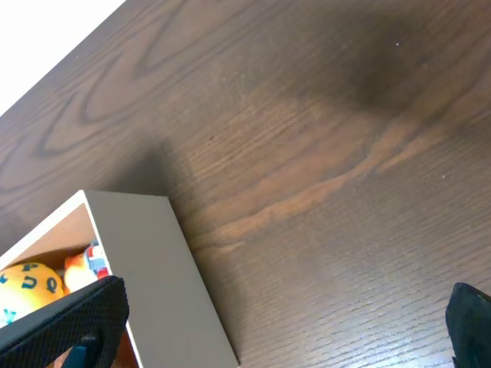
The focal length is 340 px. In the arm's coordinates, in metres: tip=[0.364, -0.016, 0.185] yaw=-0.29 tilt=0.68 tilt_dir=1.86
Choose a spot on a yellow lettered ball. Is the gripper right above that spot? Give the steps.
Yellow lettered ball: pixel (24, 288)
Spot straight below the gripper: (379, 256)
Gap right in the picture ≈ -0.293 m
Gap up in the picture ≈ -0.033 m
Picture right, in the arm's axes = (cos(yaw), sin(yaw)) = (cos(-0.29), sin(-0.29)) = (0.958, -0.286)
Picture up, in the arm's axes = (-sin(yaw), cos(yaw)) = (0.286, 0.958)
Move = gap right × picture right + gap up × picture up = -0.293 × (0.958, -0.286) + (-0.033) × (0.286, 0.958) = (-0.290, 0.052) m
Target = tip + move = (0.364, -0.016) + (-0.290, 0.052) = (0.074, 0.036) m
Distance to move = √((-0.290)² + 0.052²) = 0.295 m
Lined up (within 0.02 m)? 0.295 ≥ 0.02, so no
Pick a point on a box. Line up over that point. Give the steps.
Box: pixel (178, 339)
Spot straight below the gripper: (379, 256)
Gap right in the picture ≈ -0.146 m
Gap up in the picture ≈ -0.066 m
Picture right, in the arm's axes = (cos(yaw), sin(yaw)) = (cos(-0.29), sin(-0.29)) = (0.958, -0.286)
Picture up, in the arm's axes = (-sin(yaw), cos(yaw)) = (0.286, 0.958)
Move = gap right × picture right + gap up × picture up = -0.146 × (0.958, -0.286) + (-0.066) × (0.286, 0.958) = (-0.159, -0.021) m
Target = tip + move = (0.364, -0.016) + (-0.159, -0.021) = (0.205, -0.037) m
Distance to move = √((-0.159)² + (-0.021)²) = 0.160 m
Lined up to begin with (within 0.02 m)? 0.160 ≥ 0.02, so no
